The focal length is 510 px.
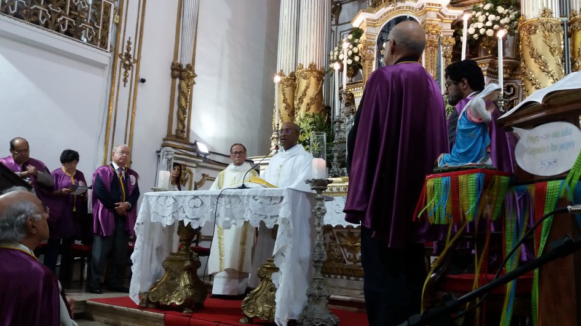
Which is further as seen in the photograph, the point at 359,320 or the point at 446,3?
the point at 446,3

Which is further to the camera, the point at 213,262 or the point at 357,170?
the point at 213,262

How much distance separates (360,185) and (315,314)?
1239mm

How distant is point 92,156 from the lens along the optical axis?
6.97 m

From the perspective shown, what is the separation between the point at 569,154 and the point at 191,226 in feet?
9.62

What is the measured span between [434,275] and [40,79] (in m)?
5.89

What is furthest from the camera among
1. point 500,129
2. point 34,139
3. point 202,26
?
point 202,26

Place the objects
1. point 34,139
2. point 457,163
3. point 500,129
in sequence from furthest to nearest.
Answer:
1. point 34,139
2. point 500,129
3. point 457,163

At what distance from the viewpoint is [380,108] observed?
8.09 ft

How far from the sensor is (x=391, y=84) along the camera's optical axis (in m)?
2.48

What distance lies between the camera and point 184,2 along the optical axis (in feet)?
27.4

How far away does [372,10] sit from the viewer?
705 centimetres

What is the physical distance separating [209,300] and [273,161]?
1455 mm

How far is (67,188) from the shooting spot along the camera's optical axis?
5.60 m

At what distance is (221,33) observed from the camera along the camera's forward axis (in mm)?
9015

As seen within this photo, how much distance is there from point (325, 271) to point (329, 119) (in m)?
3.42

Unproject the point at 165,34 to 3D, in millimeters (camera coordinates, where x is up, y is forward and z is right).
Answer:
(2060, 8091, -2001)

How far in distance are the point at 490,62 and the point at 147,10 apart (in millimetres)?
5078

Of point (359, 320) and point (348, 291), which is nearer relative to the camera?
point (359, 320)

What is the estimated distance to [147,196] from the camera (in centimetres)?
423

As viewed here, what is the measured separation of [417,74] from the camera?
2.51 metres

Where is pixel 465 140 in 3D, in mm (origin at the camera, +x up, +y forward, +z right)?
(105, 2399, 828)

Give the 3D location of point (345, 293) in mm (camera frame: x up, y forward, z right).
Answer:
(-1234, 4787, 522)
